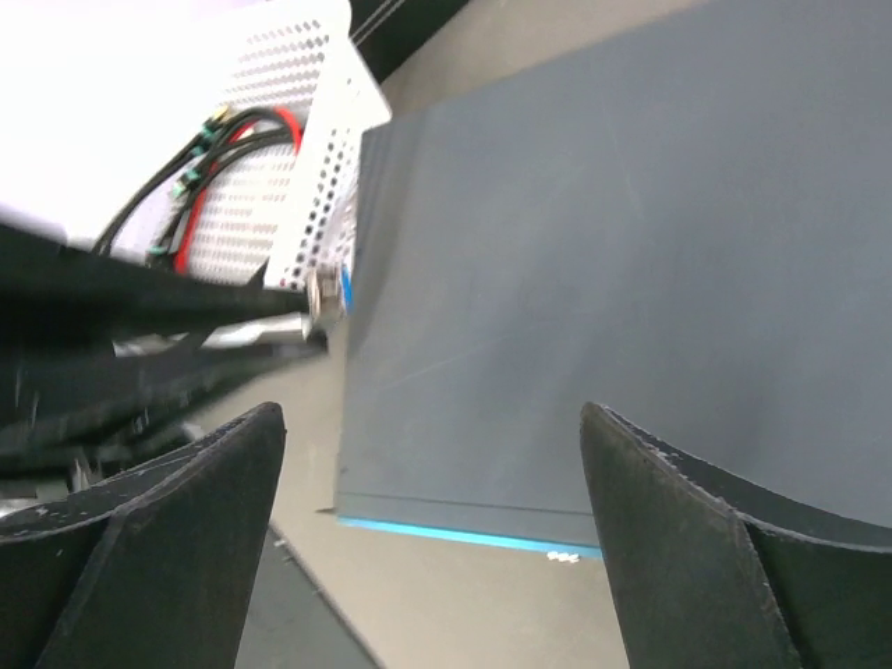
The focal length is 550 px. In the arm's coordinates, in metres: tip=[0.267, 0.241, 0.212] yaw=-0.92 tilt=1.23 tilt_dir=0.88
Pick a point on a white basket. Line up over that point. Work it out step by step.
White basket: pixel (265, 215)
Where the gripper would land: (604, 453)
Offset right in the picture ≈ -0.322 m
Offset up in the picture ≈ 0.245 m
Picture right, in the arm's axes = (cos(yaw), sin(yaw)) = (cos(-0.92), sin(-0.92)) = (0.606, -0.796)
Picture up, in the arm's axes = (-sin(yaw), cos(yaw)) = (0.796, 0.606)
Move = offset right × picture right + offset up × picture up = -0.322 × (0.606, -0.796) + 0.245 × (0.796, 0.606) = (0.000, 0.405) m
Goal = tip + move = (0.267, 0.241) + (0.000, 0.405) = (0.267, 0.646) m
Distance to move = √(0.000² + 0.405²) = 0.405 m
Lined up before the move (within 0.02 m)? 0.405 ≥ 0.02, so no
